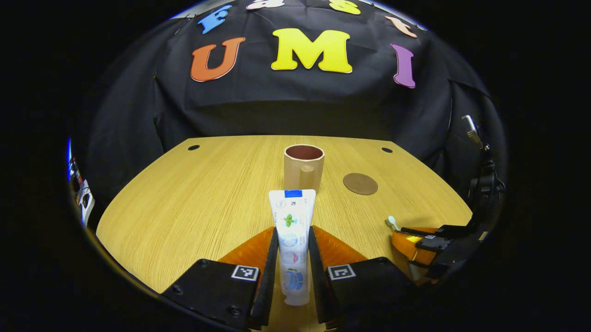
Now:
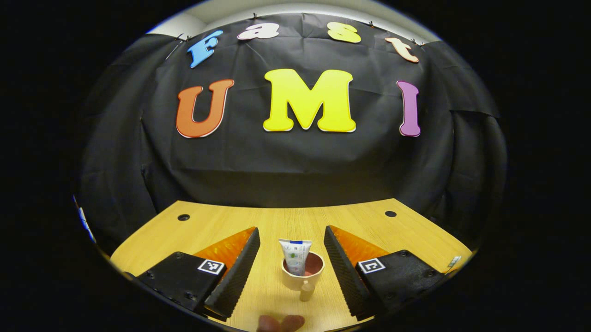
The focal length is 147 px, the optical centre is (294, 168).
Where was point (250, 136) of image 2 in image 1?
[259, 74]
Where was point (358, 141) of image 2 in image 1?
[354, 80]
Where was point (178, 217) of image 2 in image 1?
[188, 148]
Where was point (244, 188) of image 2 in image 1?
[252, 118]
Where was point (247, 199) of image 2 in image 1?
[254, 128]
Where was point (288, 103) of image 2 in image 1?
[293, 50]
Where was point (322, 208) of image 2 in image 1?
[323, 137]
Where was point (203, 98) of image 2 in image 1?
[217, 52]
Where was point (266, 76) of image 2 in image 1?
[273, 33]
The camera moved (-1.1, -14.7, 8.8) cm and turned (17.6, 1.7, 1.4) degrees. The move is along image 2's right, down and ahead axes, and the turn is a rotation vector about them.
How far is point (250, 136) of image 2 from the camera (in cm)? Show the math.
Same point in image 1: (259, 74)
Lens distortion: too large to triangulate
Estimated depth ≈ 52.6 cm
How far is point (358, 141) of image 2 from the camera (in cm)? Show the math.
Same point in image 1: (354, 80)
Lens distortion: too large to triangulate
Estimated depth ≈ 53.7 cm
